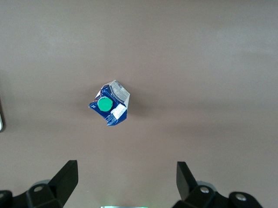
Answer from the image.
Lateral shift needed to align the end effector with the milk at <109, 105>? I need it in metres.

left by 0.056 metres

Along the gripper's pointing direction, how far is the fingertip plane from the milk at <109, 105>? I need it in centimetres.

about 22.6 centimetres

